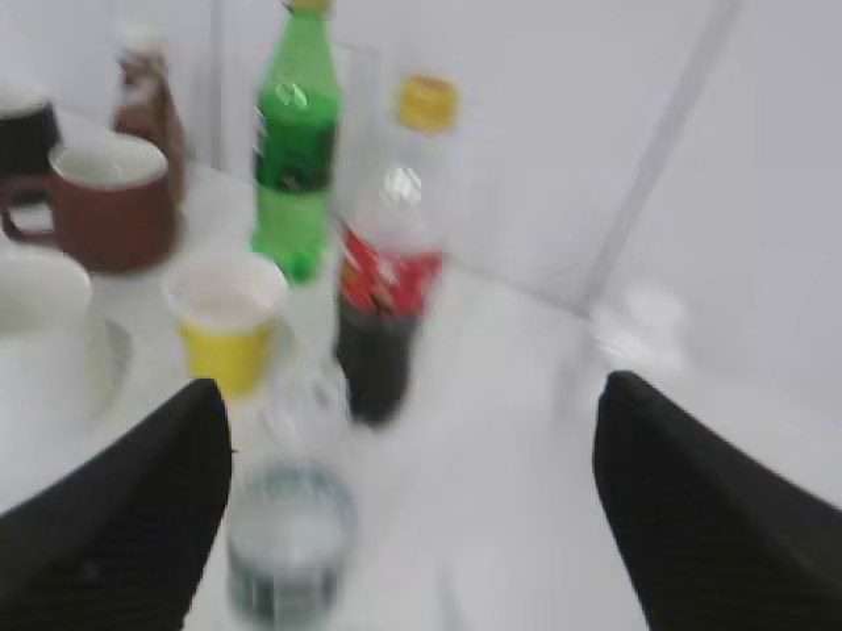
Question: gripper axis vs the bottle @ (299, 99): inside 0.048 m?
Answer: No

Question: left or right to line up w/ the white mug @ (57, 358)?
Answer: Left

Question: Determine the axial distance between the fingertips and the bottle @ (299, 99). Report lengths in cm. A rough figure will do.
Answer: 36 cm

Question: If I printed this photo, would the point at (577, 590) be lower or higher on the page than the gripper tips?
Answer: Lower

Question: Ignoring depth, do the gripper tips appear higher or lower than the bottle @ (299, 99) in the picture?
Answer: Lower

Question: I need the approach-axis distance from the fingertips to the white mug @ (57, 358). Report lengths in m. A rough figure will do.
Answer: 0.21 m

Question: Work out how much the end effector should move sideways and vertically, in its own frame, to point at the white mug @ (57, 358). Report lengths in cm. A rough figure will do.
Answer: Left 19 cm, then down 10 cm

